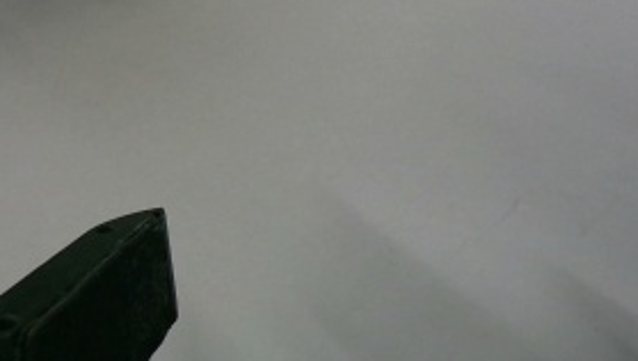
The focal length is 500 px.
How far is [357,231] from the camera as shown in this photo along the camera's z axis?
0.140m

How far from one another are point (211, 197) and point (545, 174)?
3.97 inches

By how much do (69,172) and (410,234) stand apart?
0.126m

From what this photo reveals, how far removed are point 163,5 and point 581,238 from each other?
0.654ft

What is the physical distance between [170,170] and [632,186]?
5.56 inches

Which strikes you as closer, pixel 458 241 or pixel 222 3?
pixel 458 241

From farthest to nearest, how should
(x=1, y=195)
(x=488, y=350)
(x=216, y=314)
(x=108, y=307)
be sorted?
(x=1, y=195)
(x=216, y=314)
(x=488, y=350)
(x=108, y=307)

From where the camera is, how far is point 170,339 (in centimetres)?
13.7

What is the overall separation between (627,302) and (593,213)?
2.4 cm

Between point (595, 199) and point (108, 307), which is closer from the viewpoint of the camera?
point (108, 307)

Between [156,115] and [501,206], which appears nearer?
[501,206]

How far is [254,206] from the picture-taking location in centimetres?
15.5

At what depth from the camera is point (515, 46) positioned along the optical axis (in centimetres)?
16.1

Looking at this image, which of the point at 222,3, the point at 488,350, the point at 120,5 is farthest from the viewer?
the point at 120,5

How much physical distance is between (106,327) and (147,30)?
0.179 metres

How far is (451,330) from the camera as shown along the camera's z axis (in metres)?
0.117

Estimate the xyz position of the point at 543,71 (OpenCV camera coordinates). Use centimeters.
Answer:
(7.1, -3.4, 15.1)

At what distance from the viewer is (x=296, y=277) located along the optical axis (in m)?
0.137

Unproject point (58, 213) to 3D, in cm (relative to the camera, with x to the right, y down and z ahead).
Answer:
(-8.8, 1.1, 17.7)

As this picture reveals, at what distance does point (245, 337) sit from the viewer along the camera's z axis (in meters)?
0.132

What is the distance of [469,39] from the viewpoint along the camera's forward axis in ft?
0.550

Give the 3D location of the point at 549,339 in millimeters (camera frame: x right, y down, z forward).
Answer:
(53, 37, 109)

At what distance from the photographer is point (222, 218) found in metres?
0.156
